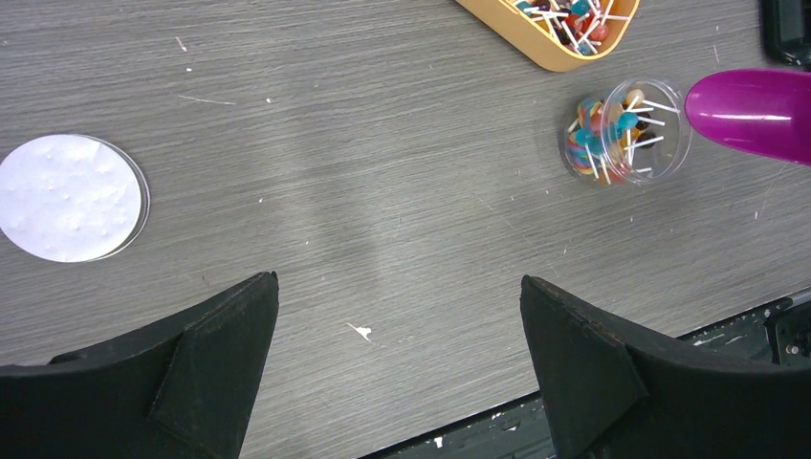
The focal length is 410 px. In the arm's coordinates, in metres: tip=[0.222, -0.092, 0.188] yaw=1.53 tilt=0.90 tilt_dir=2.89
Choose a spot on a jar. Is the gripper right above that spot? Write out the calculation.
Jar: at (626, 136)
Going straight down, the gripper lands at: (342, 255)
Offset right in the picture ≈ 0.223 m
Offset up in the picture ≈ 0.096 m
Picture right, in the arm's axes = (cos(yaw), sin(yaw)) = (cos(1.53), sin(1.53)) = (0.041, 0.999)
Picture up, in the arm's axes = (-sin(yaw), cos(yaw)) = (-0.999, 0.041)
Move = offset right · picture right + offset up · picture up = 0.223 · (0.041, 0.999) + 0.096 · (-0.999, 0.041) = (-0.087, 0.227) m
New position = tip + move = (0.222, -0.092) + (-0.087, 0.227) = (0.135, 0.135) m
Distance to move = √((-0.087)² + 0.227²) = 0.243 m
Lined up (within 0.02 m)? 0.243 ≥ 0.02, so no
